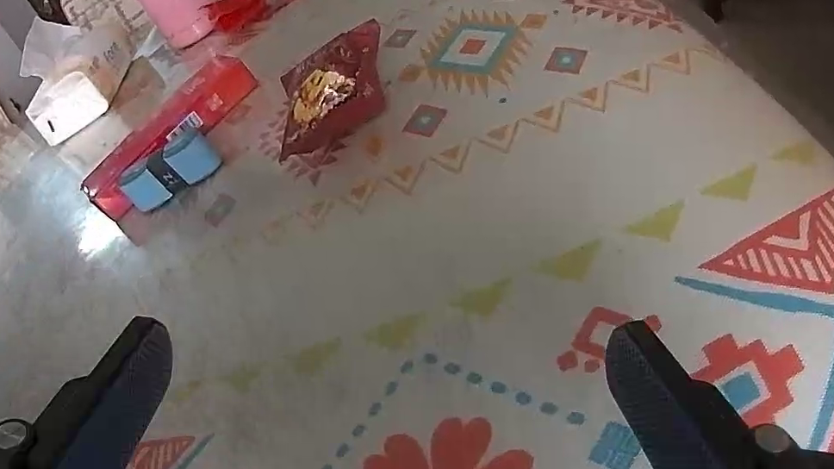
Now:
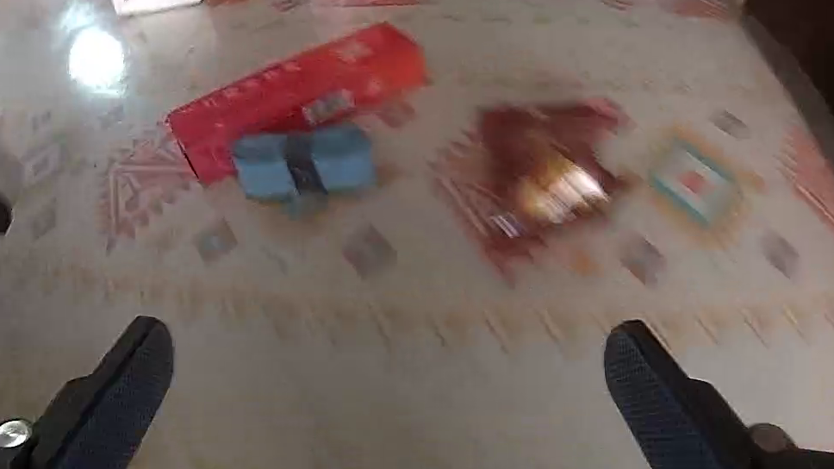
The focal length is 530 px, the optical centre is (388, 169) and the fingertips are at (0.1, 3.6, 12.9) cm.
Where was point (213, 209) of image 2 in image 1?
[124, 234]
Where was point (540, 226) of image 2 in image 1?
[312, 127]
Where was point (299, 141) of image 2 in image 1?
[157, 157]
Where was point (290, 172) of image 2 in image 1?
[161, 182]
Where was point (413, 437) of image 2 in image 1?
[254, 318]
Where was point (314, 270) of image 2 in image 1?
[186, 238]
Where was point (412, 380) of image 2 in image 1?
[251, 279]
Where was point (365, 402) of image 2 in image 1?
[221, 307]
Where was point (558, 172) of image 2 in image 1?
[318, 84]
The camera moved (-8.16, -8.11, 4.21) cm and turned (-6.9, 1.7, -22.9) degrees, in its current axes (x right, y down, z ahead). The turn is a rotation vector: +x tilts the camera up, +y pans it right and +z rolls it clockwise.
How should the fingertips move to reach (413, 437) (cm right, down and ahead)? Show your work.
Match in image 1: (254, 318)
Lens distortion: too large to triangulate
Estimated depth ≈ 16.1 cm
Right of the camera ≈ 0.8 cm
Down from the camera ≈ 9.0 cm
From the fingertips = (right, down, depth) − fingertips = (0.8, 9.0, 16.1) − (0.1, 3.6, 12.9) = (0.7, 5.4, 3.2) cm
Between the fingers? no
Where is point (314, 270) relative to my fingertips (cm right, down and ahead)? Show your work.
Match in image 1: (186, 238)
Lens distortion: small
With the camera's turn undone = (186, 238) rotated by (6.9, -1.7, 22.9) degrees = (170, 88)
Parallax in y = 88 − 270 = -182 px
Pixels from centre = 88 − 169 = -81 px
Depth = (focal length × move down − pixels from centre × move ahead) / parallax = (530 × (-8.11) − (-81) × 4.21) / (-182) = (-4298.3 − (-341.01)) / (-182) = -3957.29 / (-182) = 21.7 cm
Right of the camera = (x − centre x) × depth / focal length = (314 − 388) × 21.7 / 530 = -3.0 cm
Down from the camera = (y − centre y) × depth / focal length = (270 − 169) × 21.7 / 530 = 4.1 cm
From the fingertips = (right, down, depth) − fingertips = (-3.0, 4.1, 21.7) − (0.1, 3.6, 12.9) = (-3.1, 0.5, 8.8) cm
Between the fingers? no
